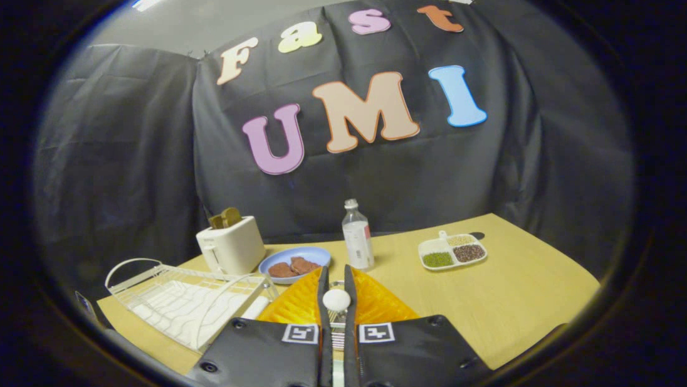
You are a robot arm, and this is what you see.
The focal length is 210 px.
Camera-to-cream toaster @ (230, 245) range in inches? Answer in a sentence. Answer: I'd say 17.6 inches.
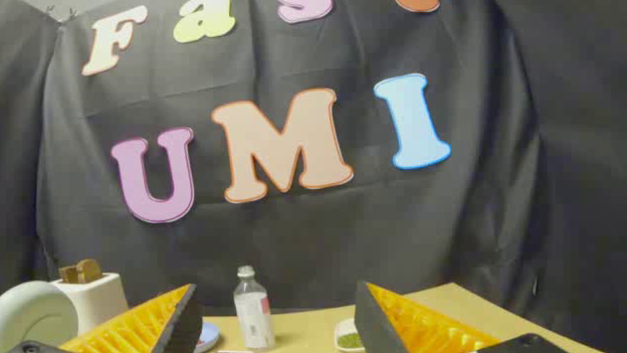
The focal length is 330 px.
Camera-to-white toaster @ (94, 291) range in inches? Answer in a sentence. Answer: I'd say 19.6 inches.
